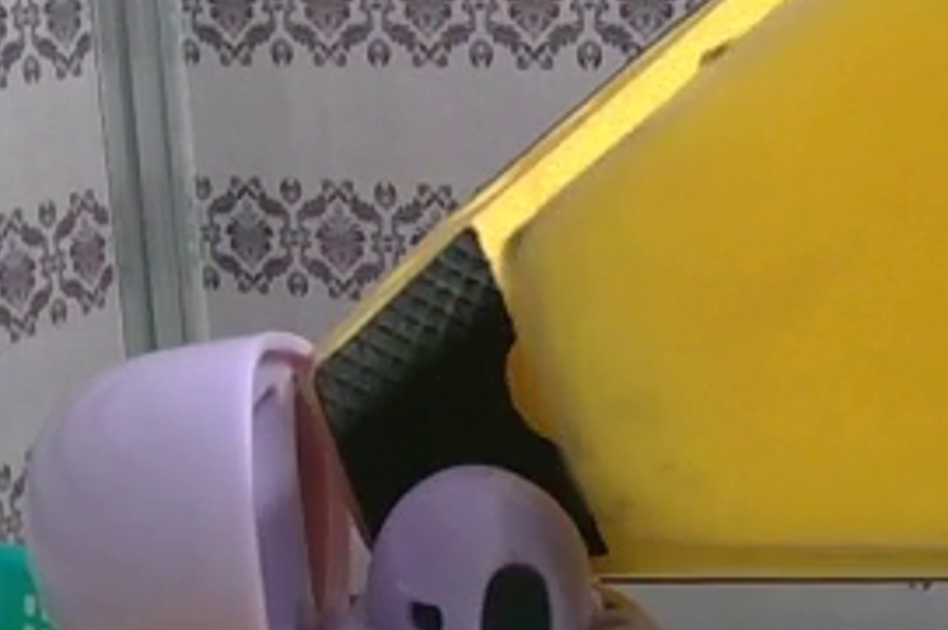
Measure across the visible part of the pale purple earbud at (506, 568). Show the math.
Physical size ≈ 1.2 cm
Endpoints: (374, 540), (597, 588)
Apparent size = √((597 − 374)² + (588 − 540)²) = 228 px
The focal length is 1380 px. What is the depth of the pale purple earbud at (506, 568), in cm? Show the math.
Distance from the camera = focal length × physical size ÷ apparent size = 1380 × 1.2 ÷ 228 = 7.3 cm
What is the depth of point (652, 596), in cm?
77.6
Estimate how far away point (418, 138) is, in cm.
75.3
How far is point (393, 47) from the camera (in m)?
0.743
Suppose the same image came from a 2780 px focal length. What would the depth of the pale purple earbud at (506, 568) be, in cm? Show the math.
Distance from the camera = focal length × physical size ÷ apparent size = 2780 × 1.2 ÷ 228 = 14.6 cm
